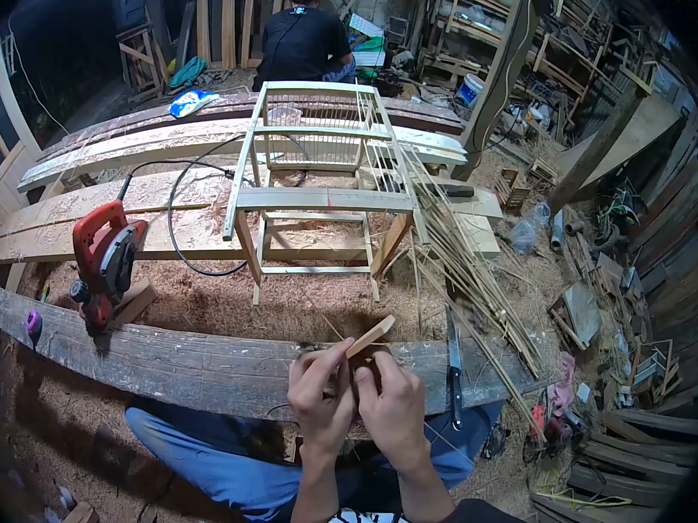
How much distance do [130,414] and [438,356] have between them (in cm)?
56.7

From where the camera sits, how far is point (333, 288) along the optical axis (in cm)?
94.2

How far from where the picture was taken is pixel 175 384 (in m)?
0.33

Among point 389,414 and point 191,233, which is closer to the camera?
point 389,414

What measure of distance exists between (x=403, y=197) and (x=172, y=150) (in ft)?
2.36

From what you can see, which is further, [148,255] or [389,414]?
[148,255]

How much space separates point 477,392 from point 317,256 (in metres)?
0.70

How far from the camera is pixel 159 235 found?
48.0 cm

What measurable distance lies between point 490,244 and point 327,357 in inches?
20.06

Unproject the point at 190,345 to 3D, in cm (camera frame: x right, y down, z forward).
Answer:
(-25.9, 13.9, 37.0)

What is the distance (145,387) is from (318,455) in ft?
1.01

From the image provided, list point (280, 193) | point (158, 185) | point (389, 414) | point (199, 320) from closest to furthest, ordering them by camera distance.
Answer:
point (389, 414), point (280, 193), point (158, 185), point (199, 320)

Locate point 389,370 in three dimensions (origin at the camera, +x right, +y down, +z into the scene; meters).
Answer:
(0.041, 0.109, 0.253)

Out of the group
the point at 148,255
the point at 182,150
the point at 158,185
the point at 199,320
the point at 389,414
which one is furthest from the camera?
the point at 199,320

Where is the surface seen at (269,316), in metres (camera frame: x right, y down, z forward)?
(-0.253, 0.175, 0.823)

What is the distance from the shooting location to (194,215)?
51.5 cm

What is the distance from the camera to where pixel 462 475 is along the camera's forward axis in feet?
1.22

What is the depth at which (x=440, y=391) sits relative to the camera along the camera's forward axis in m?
0.39

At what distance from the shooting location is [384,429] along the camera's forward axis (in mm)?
236

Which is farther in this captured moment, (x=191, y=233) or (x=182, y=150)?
(x=182, y=150)

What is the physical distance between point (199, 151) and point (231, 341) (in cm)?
57.0

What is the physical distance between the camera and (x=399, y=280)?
1068 millimetres

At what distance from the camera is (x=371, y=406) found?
253 millimetres
